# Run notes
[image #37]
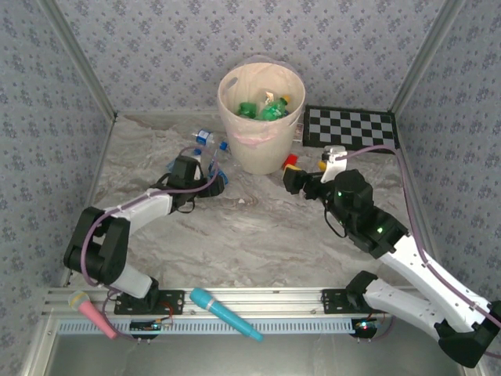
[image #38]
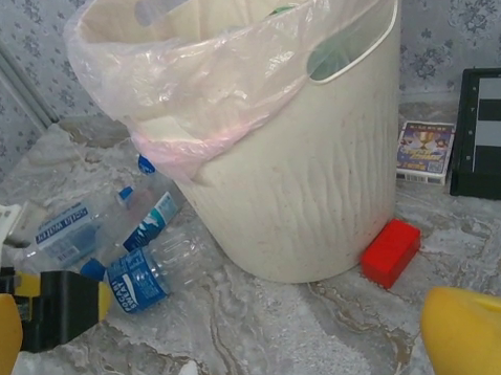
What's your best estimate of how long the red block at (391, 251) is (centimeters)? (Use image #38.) ~6.8 cm
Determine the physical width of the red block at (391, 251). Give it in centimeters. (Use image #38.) ~3.9 cm
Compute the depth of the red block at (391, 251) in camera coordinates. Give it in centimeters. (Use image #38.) ~39.2 cm
